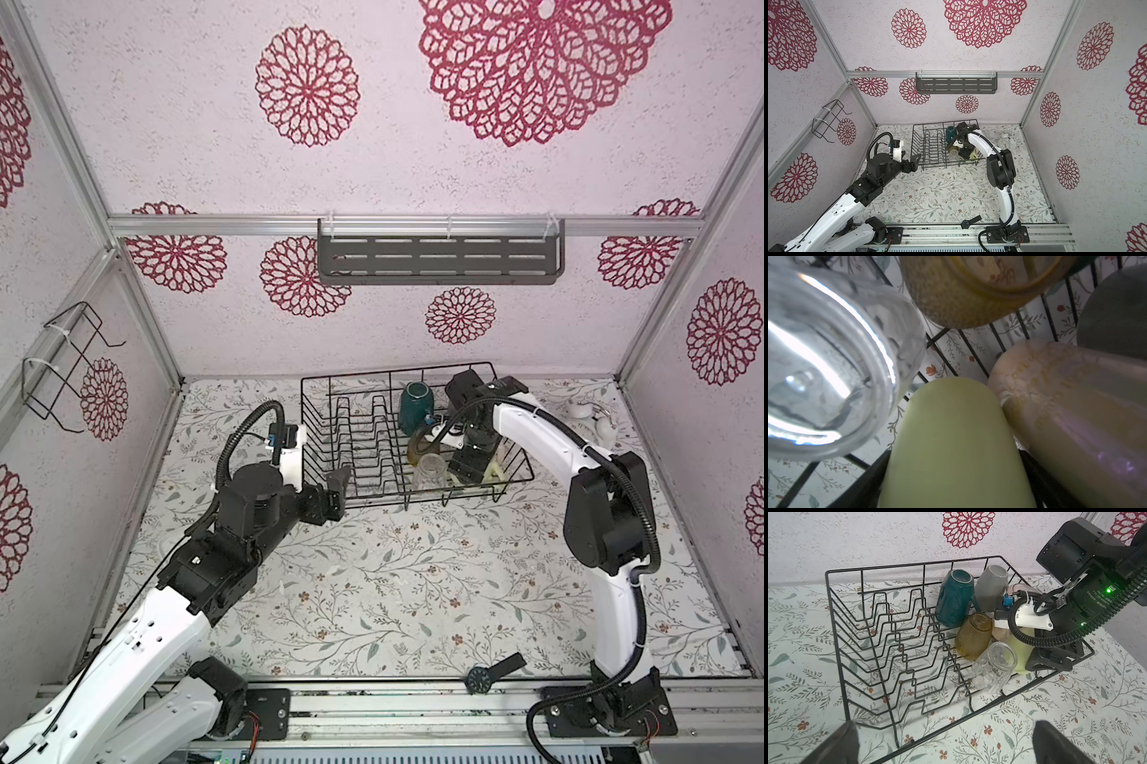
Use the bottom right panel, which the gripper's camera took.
Gripper aimed at the teal mug at pixel x=955, y=599, within 1 in? Answer: No.
Left or right: which way must the jaws travel to line up with the amber tumbler at pixel x=973, y=636? Answer: Right.
Could you estimate how far the grey mug at pixel x=990, y=589 is from the fingertips of the gripper? Answer: 16.9 in.
What is the forward (approach-axis) distance from the jaw tips to the teal mug at pixel x=955, y=599? Answer: 13.1 in.
